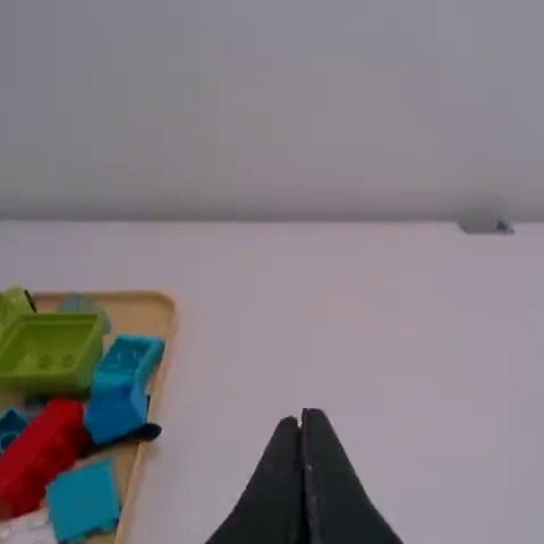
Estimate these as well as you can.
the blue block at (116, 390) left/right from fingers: 12.6 centimetres to the left.
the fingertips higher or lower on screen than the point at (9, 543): Higher.
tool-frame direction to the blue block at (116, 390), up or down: Down.
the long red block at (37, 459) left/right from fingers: 15.2 centimetres to the left.
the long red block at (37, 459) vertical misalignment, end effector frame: 13.3 centimetres down.
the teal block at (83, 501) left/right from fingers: 11.9 centimetres to the left.
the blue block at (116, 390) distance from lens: 29.8 centimetres.
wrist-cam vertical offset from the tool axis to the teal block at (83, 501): 14.2 centimetres down.
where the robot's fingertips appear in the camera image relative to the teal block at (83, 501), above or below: Above.
